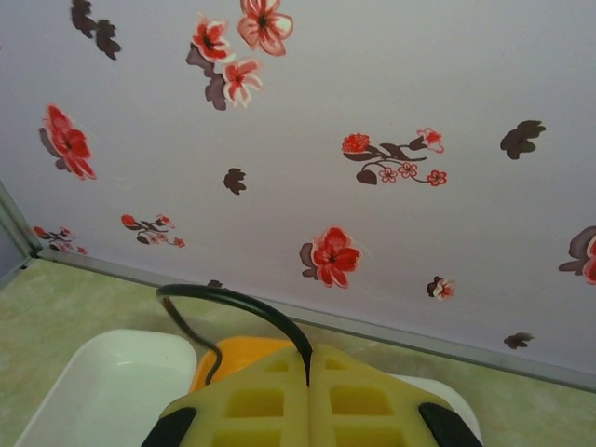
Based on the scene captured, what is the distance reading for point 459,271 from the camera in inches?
18.69

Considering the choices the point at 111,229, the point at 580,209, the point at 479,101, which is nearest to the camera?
the point at 479,101

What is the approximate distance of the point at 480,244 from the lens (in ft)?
1.44

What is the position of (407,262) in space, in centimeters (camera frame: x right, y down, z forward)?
(14.4, 5.1, 49.0)

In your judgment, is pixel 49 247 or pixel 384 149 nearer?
pixel 384 149

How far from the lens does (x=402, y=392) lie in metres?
0.07

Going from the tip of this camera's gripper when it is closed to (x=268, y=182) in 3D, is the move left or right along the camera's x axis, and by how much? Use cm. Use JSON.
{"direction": "left", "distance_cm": 4.3}

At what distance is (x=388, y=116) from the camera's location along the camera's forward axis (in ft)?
1.23

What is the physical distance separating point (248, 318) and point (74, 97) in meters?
0.40

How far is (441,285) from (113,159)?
1.642 feet

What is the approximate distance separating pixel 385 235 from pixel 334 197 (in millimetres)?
83

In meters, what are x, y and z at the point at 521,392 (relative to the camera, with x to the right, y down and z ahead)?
(0.301, 0.229, 0.487)

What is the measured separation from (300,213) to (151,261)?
1.069ft

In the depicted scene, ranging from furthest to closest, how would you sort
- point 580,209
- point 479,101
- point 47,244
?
point 47,244 > point 580,209 > point 479,101

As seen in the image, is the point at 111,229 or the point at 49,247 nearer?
the point at 111,229

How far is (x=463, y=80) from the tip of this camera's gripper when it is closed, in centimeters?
33.1

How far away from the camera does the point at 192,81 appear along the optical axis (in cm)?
41.2

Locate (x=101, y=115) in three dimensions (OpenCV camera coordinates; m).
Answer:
(-0.266, -0.144, 0.479)

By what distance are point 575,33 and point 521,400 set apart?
0.44 metres

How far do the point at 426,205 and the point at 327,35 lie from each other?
8.55 inches

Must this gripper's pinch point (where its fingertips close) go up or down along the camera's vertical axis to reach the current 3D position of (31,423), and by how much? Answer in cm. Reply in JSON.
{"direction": "down", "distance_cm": 18.3}

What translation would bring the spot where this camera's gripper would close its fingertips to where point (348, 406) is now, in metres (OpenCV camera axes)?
(0.008, 0.000, -0.021)

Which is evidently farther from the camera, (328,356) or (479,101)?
(479,101)

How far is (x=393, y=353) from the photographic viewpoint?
533 millimetres

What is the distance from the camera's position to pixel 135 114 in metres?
0.46

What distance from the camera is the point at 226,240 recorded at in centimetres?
56.4

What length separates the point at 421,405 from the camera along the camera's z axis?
6.3 cm
